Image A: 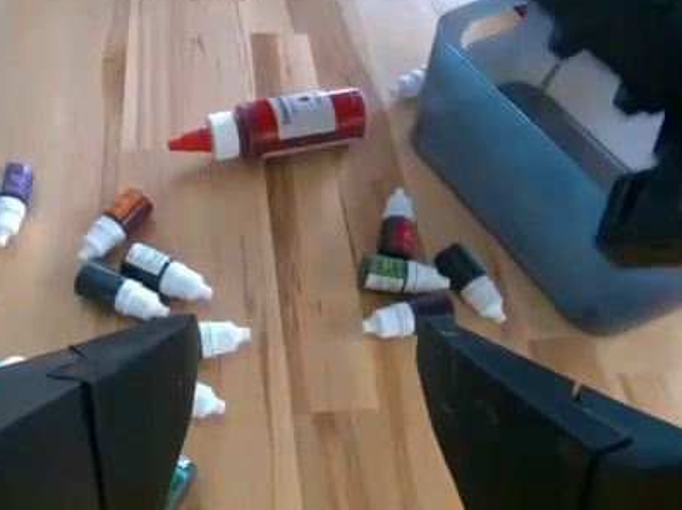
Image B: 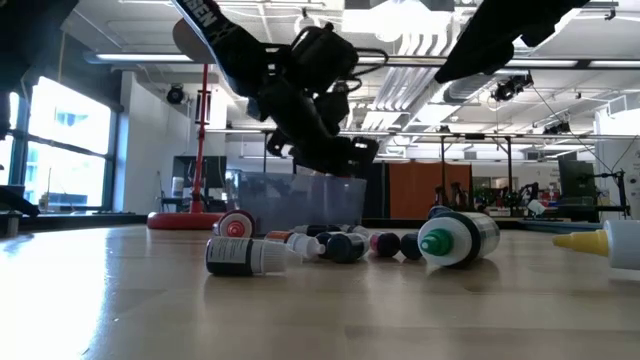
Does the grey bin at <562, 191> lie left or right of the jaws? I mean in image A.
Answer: Right.
